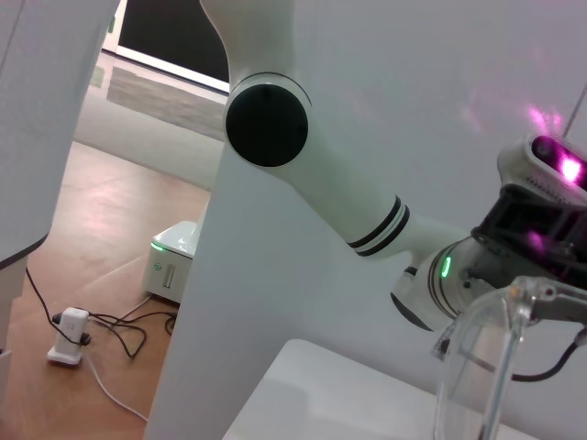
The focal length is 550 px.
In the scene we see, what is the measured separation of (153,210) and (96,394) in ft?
4.82

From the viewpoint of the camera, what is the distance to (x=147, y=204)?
9.574 feet

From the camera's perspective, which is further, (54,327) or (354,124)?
(54,327)

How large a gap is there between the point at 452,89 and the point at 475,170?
103 millimetres

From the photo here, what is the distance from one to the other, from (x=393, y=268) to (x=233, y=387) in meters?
0.30

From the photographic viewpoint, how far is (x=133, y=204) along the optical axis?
9.377 ft

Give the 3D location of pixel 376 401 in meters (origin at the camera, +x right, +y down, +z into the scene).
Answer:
(0.094, 0.219, 0.681)

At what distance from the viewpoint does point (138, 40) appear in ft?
14.35

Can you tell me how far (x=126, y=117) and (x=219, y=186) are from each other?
395.2 cm

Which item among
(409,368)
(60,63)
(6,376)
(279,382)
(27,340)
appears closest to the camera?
(60,63)

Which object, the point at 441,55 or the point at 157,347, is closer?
the point at 441,55

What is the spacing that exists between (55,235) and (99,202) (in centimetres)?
49.9

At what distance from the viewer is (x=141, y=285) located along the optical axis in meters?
2.06

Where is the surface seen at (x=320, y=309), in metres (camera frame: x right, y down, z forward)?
(0.029, 0.120, 0.762)

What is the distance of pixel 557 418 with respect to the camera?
0.74 metres

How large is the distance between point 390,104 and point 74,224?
80.60 inches

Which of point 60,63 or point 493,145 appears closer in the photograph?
point 60,63

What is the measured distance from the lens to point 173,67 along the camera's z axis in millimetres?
4566

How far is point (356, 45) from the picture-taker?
678 millimetres

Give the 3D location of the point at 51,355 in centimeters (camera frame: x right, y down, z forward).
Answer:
(-68.9, 37.1, 155.9)

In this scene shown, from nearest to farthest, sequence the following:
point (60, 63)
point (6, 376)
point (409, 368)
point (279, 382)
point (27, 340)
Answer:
1. point (60, 63)
2. point (279, 382)
3. point (409, 368)
4. point (6, 376)
5. point (27, 340)

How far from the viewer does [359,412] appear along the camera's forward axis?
2.121 feet

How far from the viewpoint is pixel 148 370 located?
1.65 m
